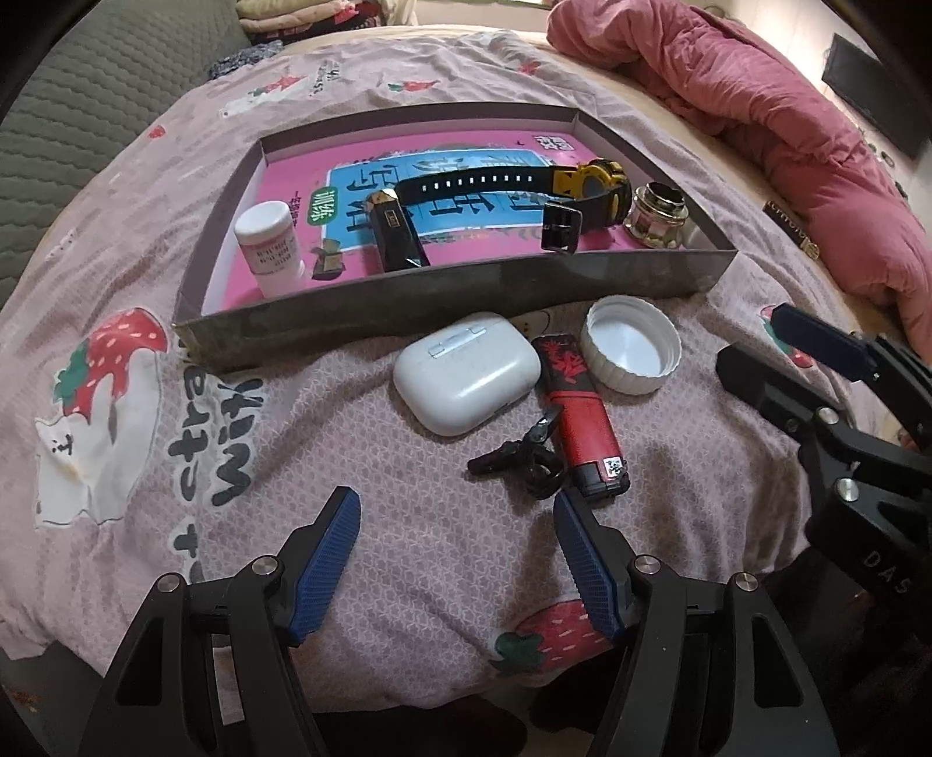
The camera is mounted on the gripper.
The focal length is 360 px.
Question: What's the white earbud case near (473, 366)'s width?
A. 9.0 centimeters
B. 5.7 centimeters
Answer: B

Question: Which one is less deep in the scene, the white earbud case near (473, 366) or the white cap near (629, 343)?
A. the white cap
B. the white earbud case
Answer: B

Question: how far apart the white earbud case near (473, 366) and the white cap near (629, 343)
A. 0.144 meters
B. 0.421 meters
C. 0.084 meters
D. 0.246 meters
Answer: C

